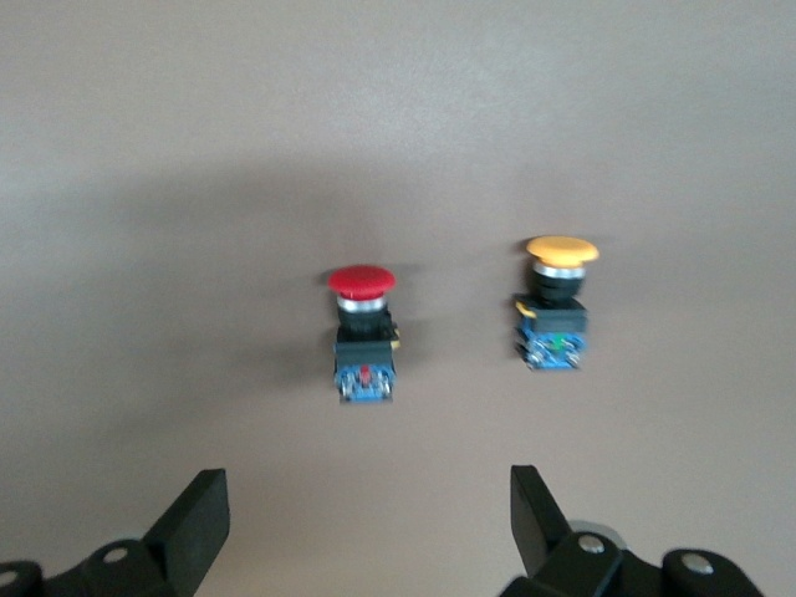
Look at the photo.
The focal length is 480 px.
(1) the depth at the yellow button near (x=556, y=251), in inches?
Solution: About 10.7 inches
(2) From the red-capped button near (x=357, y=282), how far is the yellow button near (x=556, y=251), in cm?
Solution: About 11.3 centimeters
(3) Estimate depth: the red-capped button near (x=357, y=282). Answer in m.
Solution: About 0.270 meters
